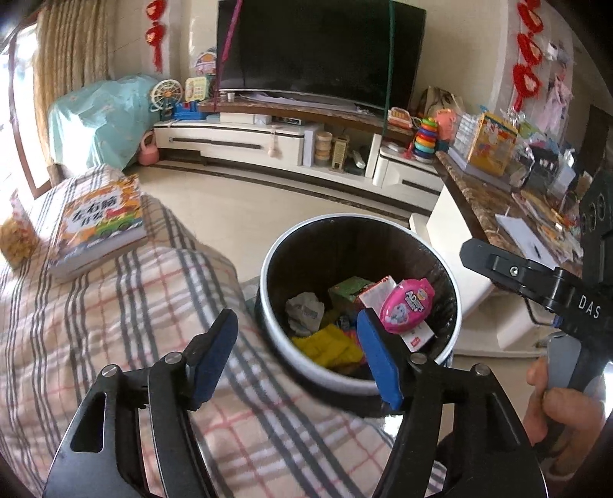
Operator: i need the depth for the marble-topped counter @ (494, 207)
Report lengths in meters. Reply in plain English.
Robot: The range from the camera to the marble-topped counter @ (494, 207) is 0.498 m.
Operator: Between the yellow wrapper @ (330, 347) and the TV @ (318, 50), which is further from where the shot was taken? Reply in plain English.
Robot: Checking the TV @ (318, 50) against the yellow wrapper @ (330, 347), the farther from the camera turns out to be the TV.
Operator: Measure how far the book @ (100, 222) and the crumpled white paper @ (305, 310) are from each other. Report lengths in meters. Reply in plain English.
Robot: The vector from the book @ (100, 222) to the crumpled white paper @ (305, 310) has a length of 0.315 m.
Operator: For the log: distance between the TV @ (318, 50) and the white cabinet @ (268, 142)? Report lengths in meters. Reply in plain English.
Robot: The TV @ (318, 50) and the white cabinet @ (268, 142) sit about 0.631 m from each other.
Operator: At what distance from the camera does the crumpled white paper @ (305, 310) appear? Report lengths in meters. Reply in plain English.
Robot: The range from the camera to the crumpled white paper @ (305, 310) is 0.307 m.
